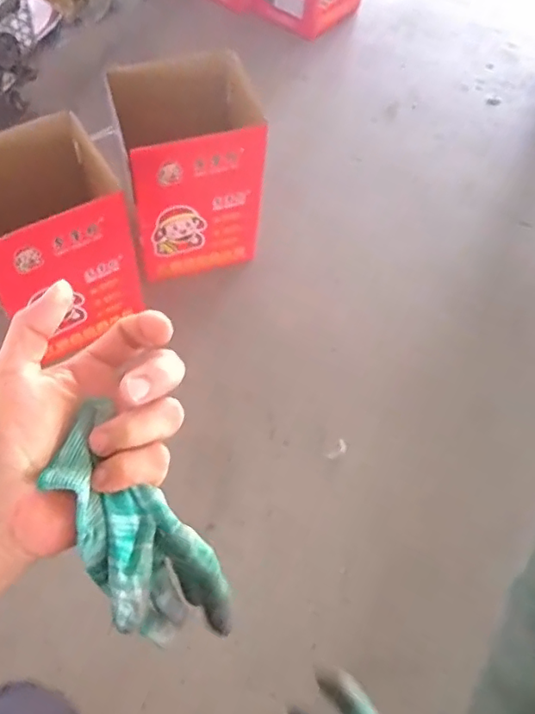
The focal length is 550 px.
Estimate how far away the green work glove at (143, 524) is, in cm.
31.5
